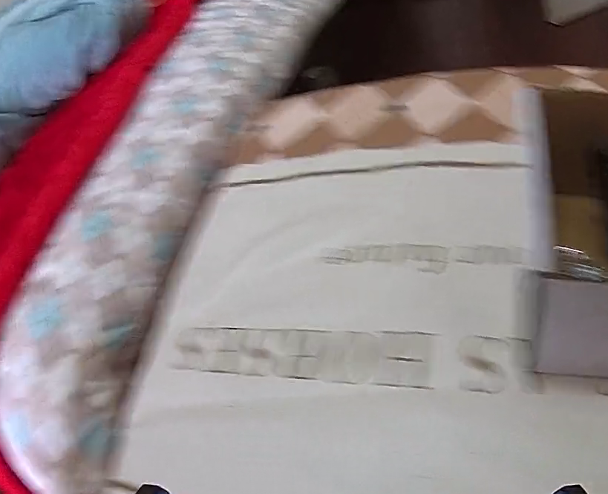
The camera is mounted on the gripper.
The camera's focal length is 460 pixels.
| pixel column 491, row 52 camera range | 1262 mm |
| far object pixel column 5, row 237 vs pixel column 196, row 379 | pixel column 5, row 237 |
| depth of pixel column 315, row 82 | 1363 mm |
| closer: pixel column 386, row 258 or pixel column 487, row 73 | pixel column 386, row 258 |
| pixel column 353, row 39 depth | 1591 mm |
